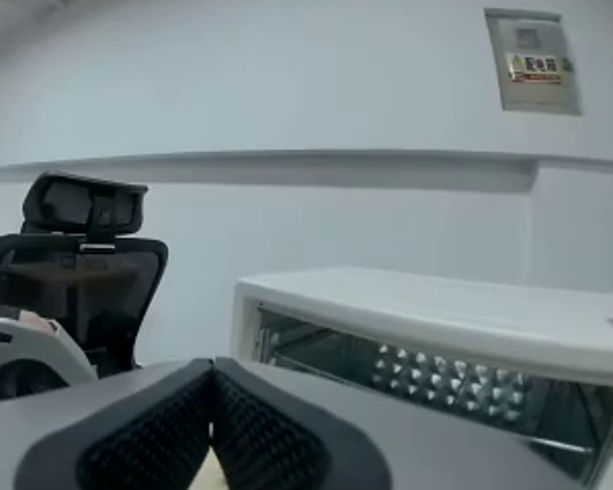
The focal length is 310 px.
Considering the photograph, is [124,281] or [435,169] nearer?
[124,281]

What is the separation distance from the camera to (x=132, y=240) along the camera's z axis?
76.2 centimetres

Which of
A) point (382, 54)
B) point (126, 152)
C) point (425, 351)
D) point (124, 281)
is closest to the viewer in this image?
point (425, 351)

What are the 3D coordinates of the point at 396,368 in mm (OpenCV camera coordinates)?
(144, 188, 485)

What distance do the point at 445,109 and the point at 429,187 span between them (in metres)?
0.37

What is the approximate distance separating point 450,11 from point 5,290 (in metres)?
2.12

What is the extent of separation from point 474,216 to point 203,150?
1.41 metres

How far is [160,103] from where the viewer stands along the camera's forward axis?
1.59 meters

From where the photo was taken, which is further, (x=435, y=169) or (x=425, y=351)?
(x=435, y=169)

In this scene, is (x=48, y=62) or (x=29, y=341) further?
(x=48, y=62)

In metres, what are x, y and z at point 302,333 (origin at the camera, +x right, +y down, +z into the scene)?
(-0.003, 0.106, 0.376)

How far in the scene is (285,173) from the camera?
1623 mm

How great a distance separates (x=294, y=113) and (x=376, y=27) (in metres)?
0.62

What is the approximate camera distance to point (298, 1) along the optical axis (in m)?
1.43

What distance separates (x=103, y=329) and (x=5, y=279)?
336 millimetres

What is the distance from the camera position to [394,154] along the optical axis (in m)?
1.49

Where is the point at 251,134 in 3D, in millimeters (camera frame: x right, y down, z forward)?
(-269, -574, 1522)

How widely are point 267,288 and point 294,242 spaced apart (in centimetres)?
133.4

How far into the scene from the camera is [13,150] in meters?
1.84

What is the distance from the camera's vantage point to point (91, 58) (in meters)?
1.66

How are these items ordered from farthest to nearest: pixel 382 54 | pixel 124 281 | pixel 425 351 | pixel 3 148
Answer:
pixel 3 148
pixel 382 54
pixel 124 281
pixel 425 351

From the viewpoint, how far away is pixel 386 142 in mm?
1424

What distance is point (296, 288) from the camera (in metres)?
0.30
